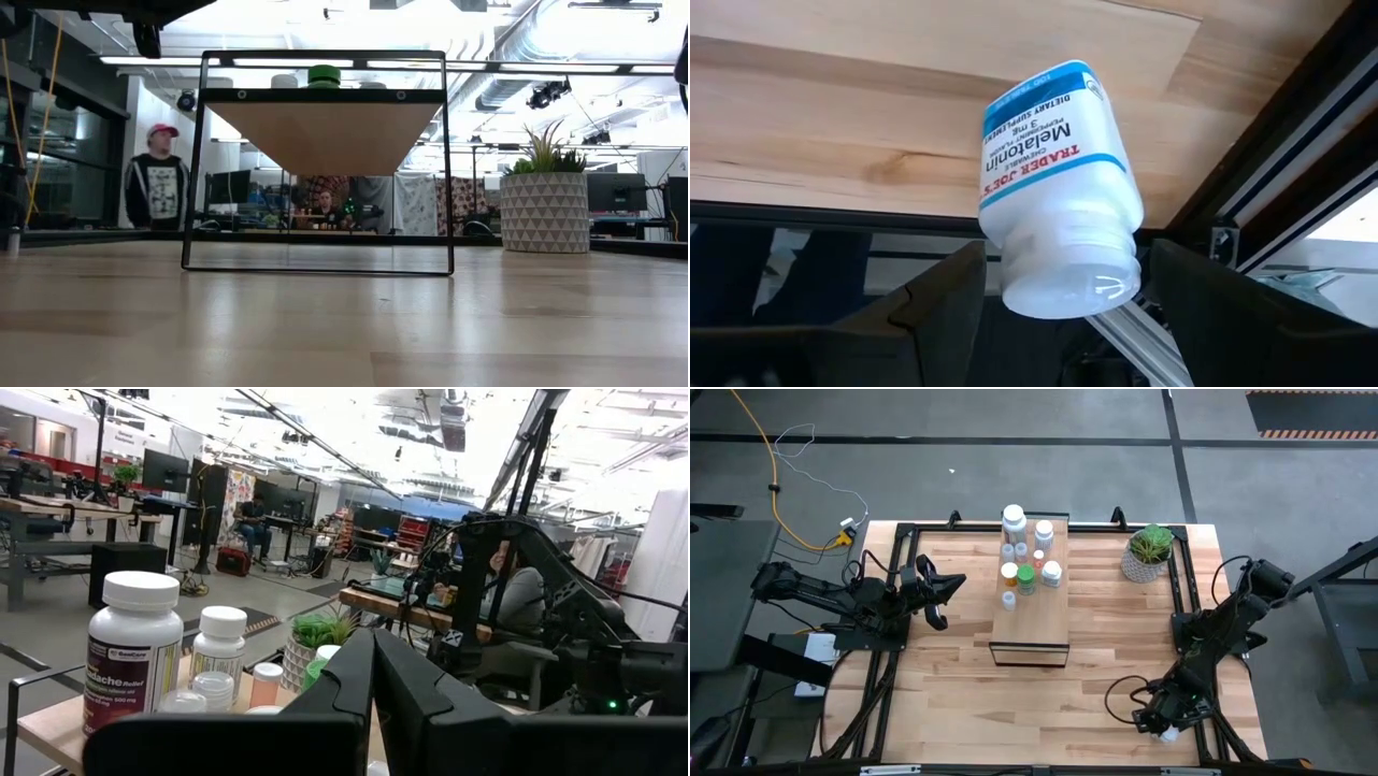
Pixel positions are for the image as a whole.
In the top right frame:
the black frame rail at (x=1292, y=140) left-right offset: Right: 4 in
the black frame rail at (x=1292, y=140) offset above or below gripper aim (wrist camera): Up: 1 in
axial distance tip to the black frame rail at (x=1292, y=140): 2 in
